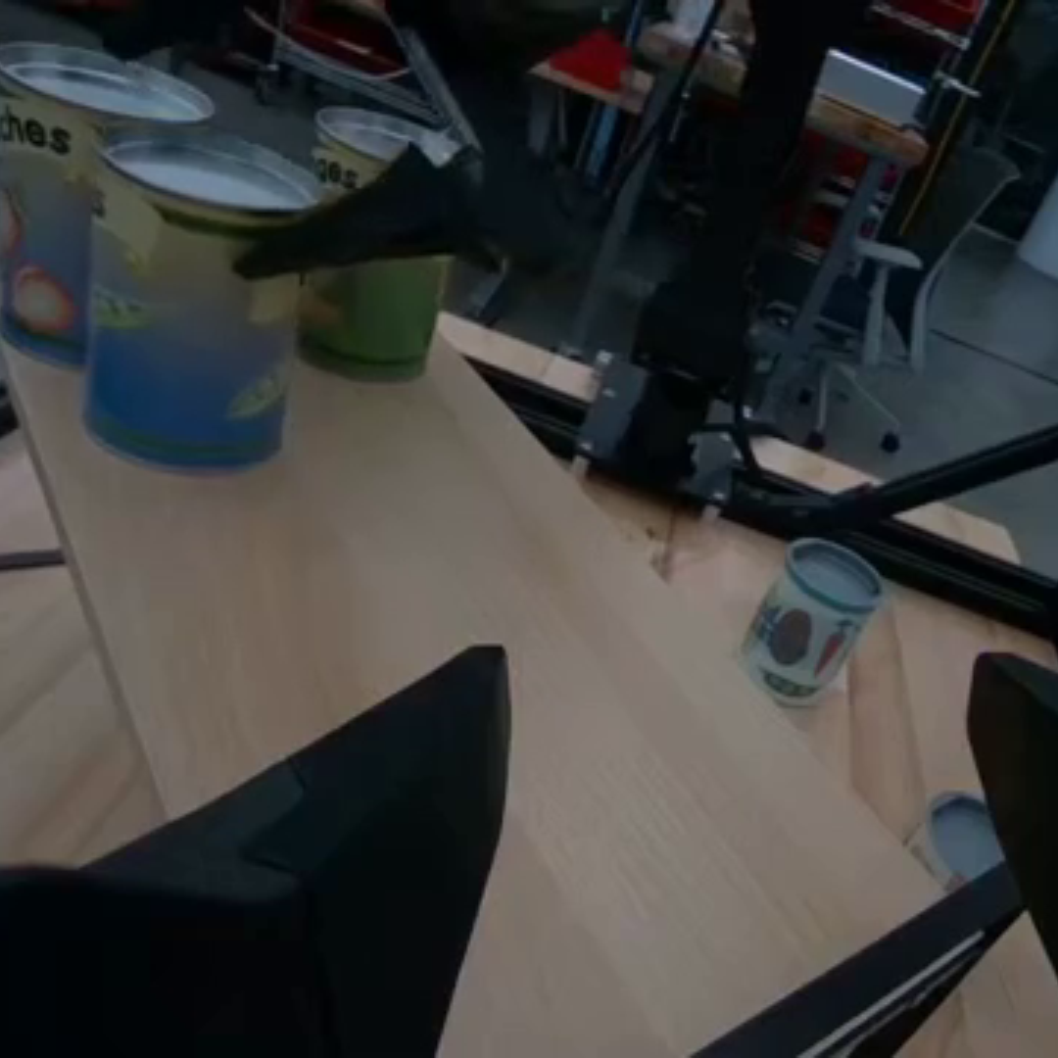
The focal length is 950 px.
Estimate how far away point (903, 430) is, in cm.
340.8
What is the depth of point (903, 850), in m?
0.30
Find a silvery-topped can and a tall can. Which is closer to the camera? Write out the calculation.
Silvery-topped can: pixel (821, 603), depth ≈ 54.7 cm
Tall can: pixel (368, 304), depth ≈ 41.1 cm
Compare the depths: 41.1 < 54.7
Answer: tall can
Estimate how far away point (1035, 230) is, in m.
5.09
